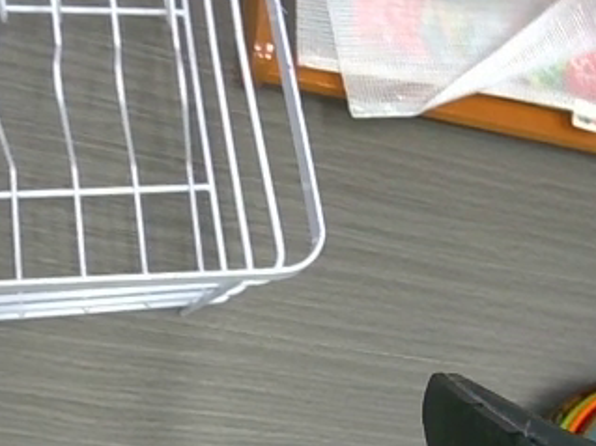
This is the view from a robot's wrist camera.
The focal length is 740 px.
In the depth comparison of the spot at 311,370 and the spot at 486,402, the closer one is the spot at 486,402.
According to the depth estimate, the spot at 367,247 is 0.437 m from the camera.
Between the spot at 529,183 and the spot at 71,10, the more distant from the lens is the spot at 529,183.
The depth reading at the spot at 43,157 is 0.391 m.
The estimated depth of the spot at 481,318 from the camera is 0.445 m.
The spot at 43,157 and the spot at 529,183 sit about 0.306 m from each other.
